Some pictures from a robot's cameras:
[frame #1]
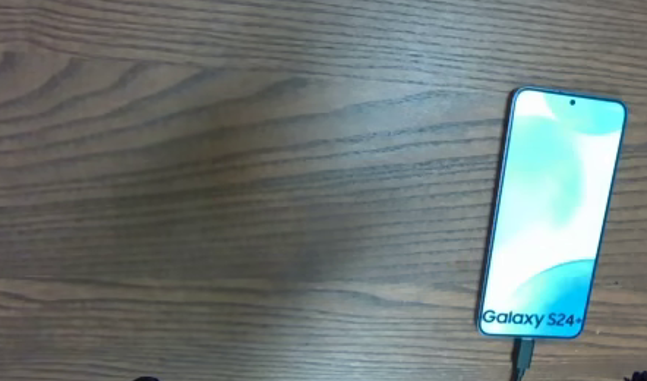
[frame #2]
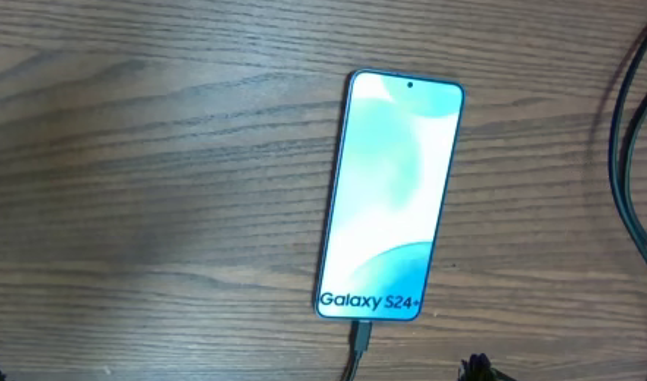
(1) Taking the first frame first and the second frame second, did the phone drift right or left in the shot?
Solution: left
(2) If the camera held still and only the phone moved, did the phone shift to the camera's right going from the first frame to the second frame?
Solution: no
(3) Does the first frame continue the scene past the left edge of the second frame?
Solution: yes
